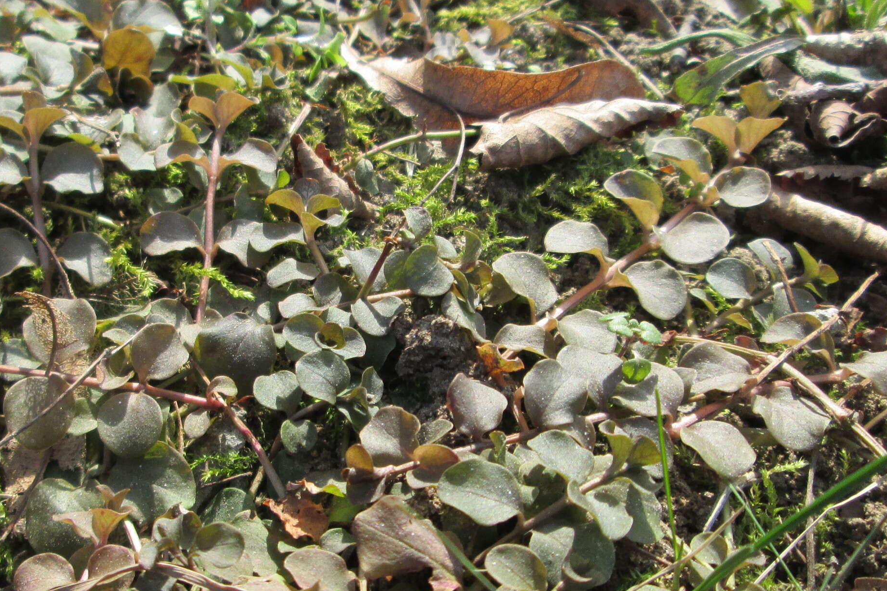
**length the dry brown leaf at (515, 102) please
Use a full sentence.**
Along its longest axis, the dry brown leaf at (515, 102) measures 9.0 centimeters.

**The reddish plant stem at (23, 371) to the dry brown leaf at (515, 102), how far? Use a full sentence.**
The 3D distance between the reddish plant stem at (23, 371) and the dry brown leaf at (515, 102) comes to 15.1 centimeters.

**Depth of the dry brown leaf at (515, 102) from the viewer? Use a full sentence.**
The picture puts the dry brown leaf at (515, 102) at a depth of 27.9 centimeters.

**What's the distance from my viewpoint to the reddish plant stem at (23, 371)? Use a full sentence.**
The estimated depth of the reddish plant stem at (23, 371) from the camera is 23.0 centimeters.

